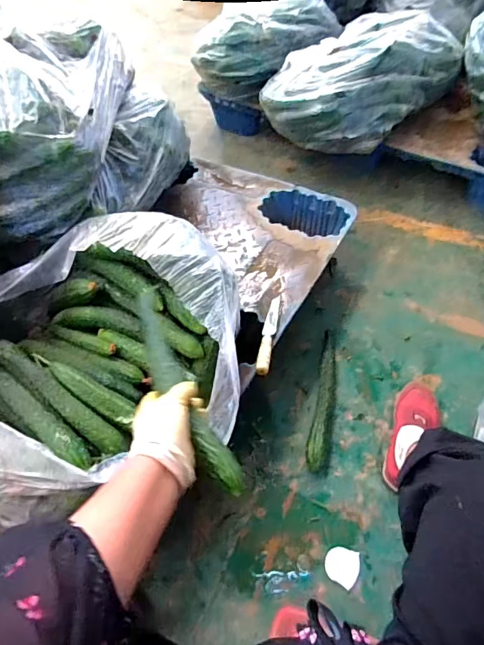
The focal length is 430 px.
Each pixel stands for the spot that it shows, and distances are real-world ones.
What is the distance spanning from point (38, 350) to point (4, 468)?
8.75 inches

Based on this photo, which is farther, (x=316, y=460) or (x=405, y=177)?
(x=405, y=177)

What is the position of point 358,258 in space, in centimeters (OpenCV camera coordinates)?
(32.4, -17.7, 120.1)

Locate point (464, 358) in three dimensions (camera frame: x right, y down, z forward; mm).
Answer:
(527, 86, 1021)

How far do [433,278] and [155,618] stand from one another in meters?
0.976

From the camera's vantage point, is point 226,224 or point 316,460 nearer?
point 316,460

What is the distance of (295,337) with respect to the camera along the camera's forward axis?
1075 millimetres

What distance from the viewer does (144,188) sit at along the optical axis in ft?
3.184

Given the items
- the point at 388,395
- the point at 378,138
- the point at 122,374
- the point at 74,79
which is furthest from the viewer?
the point at 378,138

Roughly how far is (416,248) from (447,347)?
0.341 m

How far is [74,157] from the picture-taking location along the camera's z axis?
0.791 metres

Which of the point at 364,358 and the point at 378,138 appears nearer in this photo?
the point at 364,358

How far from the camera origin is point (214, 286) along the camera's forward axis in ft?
2.320

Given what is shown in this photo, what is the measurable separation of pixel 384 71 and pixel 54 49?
0.842m

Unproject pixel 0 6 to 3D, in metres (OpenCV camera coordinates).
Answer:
(-0.538, -0.706, 0.970)

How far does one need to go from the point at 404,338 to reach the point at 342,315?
0.161 metres

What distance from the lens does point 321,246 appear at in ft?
3.390

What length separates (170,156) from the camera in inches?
40.47

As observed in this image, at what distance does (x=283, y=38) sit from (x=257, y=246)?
2.436ft

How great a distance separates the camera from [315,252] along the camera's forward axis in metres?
1.023

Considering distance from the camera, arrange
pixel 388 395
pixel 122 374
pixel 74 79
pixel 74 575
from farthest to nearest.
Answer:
pixel 388 395 → pixel 74 79 → pixel 122 374 → pixel 74 575

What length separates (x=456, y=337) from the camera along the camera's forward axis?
1.052 m

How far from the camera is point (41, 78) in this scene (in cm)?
75.8
